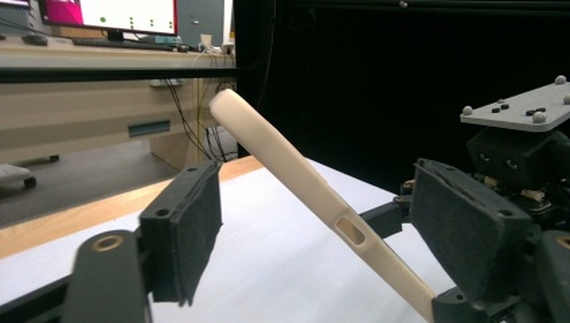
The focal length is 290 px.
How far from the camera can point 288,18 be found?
1.431 metres

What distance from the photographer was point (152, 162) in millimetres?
1980

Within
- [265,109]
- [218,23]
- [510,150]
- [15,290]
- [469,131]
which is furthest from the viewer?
[218,23]

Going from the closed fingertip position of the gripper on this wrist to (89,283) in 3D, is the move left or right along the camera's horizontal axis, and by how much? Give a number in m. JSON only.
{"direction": "left", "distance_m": 0.044}

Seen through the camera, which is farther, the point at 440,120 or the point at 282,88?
the point at 282,88

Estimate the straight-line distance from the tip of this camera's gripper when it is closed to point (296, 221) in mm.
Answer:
333

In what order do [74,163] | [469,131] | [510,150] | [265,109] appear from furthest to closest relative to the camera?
[74,163] > [265,109] > [469,131] > [510,150]

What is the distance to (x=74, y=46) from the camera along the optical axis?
1.254 meters

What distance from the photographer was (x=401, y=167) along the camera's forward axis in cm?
130.7

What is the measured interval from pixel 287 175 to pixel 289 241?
31.0 centimetres

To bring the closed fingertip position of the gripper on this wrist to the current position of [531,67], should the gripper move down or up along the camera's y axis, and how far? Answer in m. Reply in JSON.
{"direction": "up", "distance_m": 0.297}

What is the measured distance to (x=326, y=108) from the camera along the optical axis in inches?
60.55

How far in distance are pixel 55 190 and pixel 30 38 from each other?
79.3cm

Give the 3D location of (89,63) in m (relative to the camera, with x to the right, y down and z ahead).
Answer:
(-0.790, -0.391, 1.162)

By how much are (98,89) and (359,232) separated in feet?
4.728

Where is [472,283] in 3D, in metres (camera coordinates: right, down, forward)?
(0.047, 0.031, 0.073)

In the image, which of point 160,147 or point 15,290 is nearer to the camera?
point 15,290

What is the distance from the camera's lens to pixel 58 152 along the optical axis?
123.0 cm

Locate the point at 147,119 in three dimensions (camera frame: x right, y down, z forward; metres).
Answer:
(-0.696, -0.211, 1.457)

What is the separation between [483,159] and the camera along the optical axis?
193mm

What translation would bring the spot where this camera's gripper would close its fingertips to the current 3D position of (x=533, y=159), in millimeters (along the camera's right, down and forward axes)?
(131, -8, 51)

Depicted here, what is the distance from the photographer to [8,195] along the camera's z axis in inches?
57.43

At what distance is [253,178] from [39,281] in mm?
330

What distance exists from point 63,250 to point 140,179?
154.4 cm

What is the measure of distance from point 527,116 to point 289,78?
57.74 inches

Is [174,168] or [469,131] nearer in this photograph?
[469,131]

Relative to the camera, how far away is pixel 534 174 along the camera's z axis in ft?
0.552
